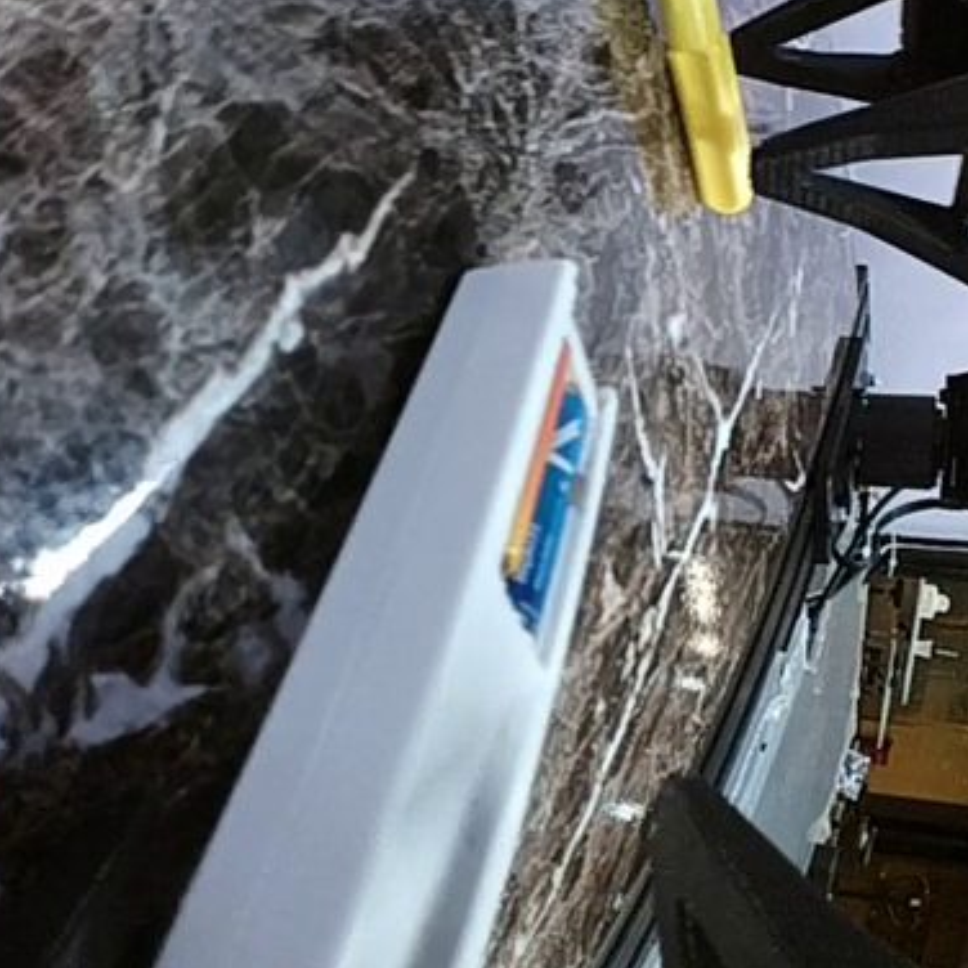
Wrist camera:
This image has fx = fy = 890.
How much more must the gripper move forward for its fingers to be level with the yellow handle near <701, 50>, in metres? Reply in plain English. The approach-axis offset between the TCP and the yellow handle near <701, 50> is 0.180 metres.
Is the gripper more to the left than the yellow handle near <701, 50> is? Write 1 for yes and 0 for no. 1
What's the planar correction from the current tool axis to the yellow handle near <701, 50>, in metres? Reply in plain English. To line the gripper up with the yellow handle near <701, 50> in its own frame, it should move 0.082 metres to the right and 0.074 metres up.
